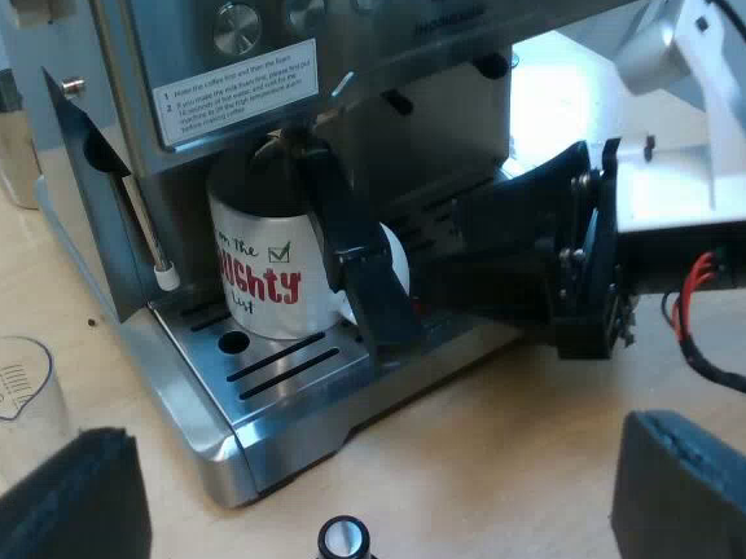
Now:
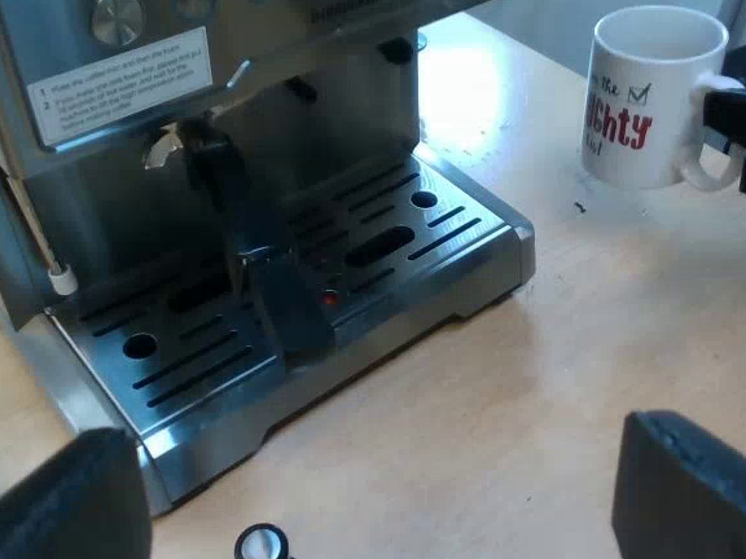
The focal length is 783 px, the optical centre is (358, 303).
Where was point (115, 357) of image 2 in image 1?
[211, 351]
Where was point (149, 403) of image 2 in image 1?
[241, 395]
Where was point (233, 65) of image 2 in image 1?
[338, 76]
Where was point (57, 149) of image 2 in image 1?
[176, 149]
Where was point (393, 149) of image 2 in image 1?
[482, 163]
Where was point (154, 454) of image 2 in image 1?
[244, 445]
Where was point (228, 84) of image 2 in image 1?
[333, 94]
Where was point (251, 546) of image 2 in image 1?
[334, 536]
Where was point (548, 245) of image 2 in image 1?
hidden
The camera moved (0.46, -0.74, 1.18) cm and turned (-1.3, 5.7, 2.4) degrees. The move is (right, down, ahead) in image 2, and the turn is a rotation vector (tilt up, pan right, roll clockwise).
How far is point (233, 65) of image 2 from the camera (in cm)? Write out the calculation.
Same point in image 1: (338, 76)
Lens distortion: small
Corrected for the turn = (338, 76) rotated by (1.3, -5.7, -2.4) degrees = (249, 57)
Parallax in x = 249 - 233 = 16 px
Pixels from centre = 249 - 358 = -109 px
Depth = (focal length * move right - pixels from centre * move ahead) / parallax = (783 * 0.46 - (-109) * 1.18) / 16 = (360.18 - (-128.62)) / 16 = 488.8 / 16 = 30.6 cm
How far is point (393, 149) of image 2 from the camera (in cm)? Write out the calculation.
Same point in image 1: (482, 163)
Lens distortion: small
Corrected for the turn = (482, 163) rotated by (1.3, -5.7, -2.4) degrees = (397, 143)
Parallax in y = 143 - 149 = -6 px, too small to triangulate
Depth by eye: about 58.3 cm
